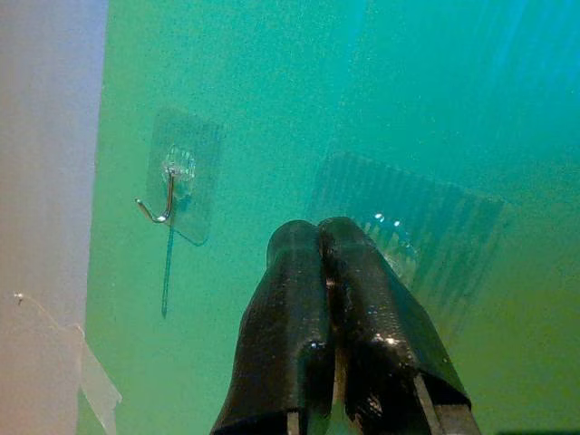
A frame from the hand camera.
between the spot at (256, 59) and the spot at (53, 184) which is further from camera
The spot at (53, 184).
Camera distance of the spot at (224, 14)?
5.6 inches.
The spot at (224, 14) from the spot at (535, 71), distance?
4.3 inches.
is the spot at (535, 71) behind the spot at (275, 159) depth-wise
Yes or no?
No.
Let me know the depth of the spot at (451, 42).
3.9 inches.
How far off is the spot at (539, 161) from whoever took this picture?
3.6 inches.
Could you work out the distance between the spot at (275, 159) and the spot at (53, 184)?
9.2 inches.
